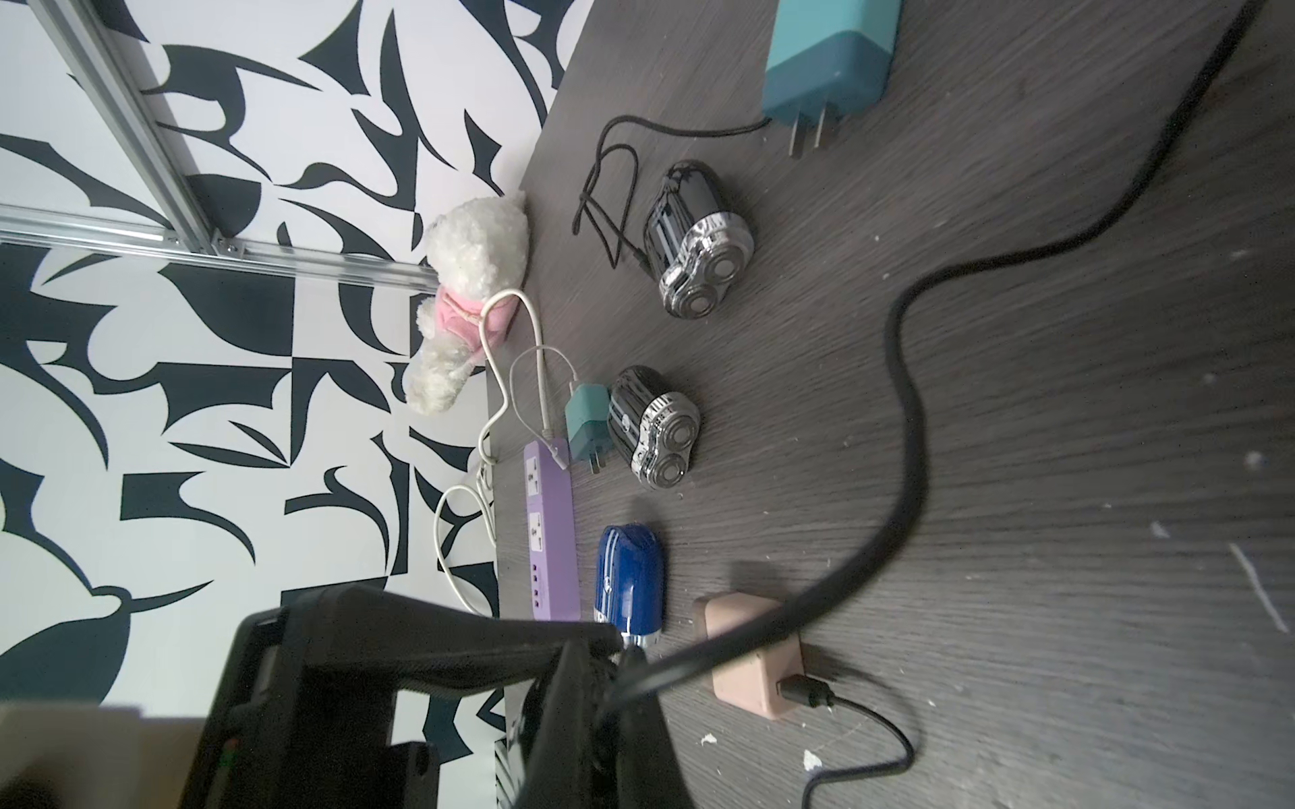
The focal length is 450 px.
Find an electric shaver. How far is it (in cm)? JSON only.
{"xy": [654, 419], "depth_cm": 24.8}
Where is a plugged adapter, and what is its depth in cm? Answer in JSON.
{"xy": [587, 408], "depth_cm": 35.1}
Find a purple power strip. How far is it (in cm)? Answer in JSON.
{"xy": [550, 512], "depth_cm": 42.4}
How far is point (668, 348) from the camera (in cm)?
29.8
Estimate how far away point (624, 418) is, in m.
0.281
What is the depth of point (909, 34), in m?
0.159
